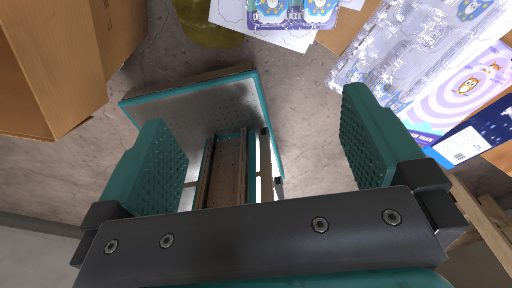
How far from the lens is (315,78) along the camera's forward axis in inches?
37.86

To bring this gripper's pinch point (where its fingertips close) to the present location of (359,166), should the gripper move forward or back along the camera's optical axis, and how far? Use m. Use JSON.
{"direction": "back", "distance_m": 0.027}

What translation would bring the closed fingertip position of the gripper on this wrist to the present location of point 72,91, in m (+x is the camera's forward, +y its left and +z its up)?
(0.303, 0.348, 0.090)

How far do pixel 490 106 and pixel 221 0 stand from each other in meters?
0.620

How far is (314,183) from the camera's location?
1507mm

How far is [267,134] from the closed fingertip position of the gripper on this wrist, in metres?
0.800

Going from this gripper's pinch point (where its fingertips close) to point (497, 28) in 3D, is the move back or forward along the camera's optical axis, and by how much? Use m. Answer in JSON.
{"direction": "forward", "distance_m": 0.258}

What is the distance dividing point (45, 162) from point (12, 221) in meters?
0.861

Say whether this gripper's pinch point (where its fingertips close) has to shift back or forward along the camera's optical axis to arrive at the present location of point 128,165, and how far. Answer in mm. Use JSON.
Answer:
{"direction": "back", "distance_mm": 30}

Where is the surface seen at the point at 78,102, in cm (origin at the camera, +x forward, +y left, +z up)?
(45.8, 35.5, 8.3)

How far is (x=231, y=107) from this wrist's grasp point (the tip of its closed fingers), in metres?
0.778

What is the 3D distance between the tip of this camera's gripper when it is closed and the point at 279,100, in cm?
93.3

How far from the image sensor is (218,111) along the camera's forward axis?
905mm

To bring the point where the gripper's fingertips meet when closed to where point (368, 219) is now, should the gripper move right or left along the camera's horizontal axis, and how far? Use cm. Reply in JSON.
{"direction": "right", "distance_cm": 2.9}

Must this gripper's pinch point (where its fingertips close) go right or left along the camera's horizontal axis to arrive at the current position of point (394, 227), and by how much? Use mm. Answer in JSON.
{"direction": "right", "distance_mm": 34}

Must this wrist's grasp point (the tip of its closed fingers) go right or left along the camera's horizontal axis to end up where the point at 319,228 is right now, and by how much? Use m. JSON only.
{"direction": "right", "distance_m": 0.017}

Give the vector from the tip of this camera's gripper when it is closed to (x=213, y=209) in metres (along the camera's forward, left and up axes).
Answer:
(-0.061, 0.012, -0.029)

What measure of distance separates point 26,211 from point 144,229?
242.9 cm

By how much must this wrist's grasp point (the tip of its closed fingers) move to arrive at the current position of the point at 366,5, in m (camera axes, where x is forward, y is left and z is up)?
(0.240, -0.180, 0.215)

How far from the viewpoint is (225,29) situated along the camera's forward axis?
0.763m
